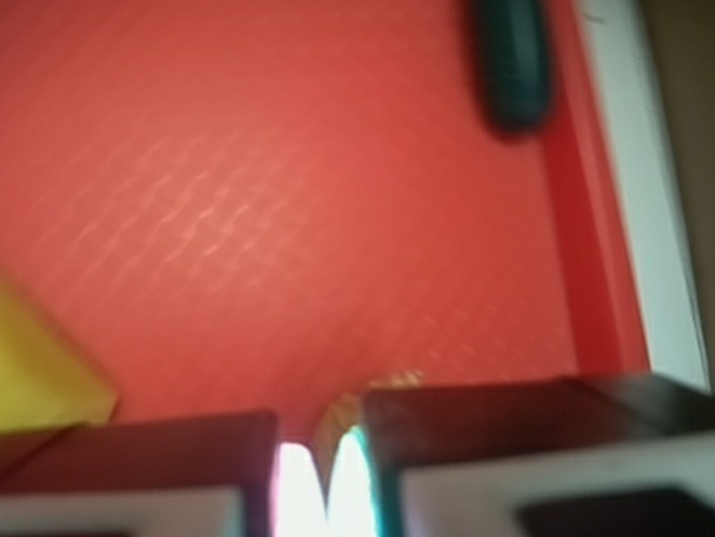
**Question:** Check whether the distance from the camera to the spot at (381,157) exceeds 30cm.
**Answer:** no

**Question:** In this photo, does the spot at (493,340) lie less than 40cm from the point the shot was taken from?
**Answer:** yes

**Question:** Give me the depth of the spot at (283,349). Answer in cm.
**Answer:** 17.0cm

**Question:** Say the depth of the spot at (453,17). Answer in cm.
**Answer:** 19.2cm

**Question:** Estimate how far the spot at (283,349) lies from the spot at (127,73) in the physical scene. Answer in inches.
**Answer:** 3.8in

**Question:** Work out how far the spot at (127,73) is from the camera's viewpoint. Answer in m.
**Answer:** 0.164m

